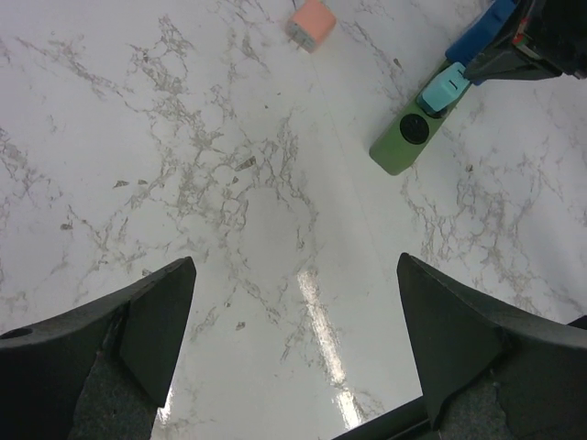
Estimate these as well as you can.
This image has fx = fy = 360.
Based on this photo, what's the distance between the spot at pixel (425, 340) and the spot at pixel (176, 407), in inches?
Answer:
11.7 in
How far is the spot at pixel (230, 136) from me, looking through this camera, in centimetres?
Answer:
38.7 cm
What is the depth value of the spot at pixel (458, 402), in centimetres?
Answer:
9.3 cm
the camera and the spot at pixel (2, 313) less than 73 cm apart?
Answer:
Yes
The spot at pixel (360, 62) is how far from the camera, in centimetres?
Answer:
44.1 cm
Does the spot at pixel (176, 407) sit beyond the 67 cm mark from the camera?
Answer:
No
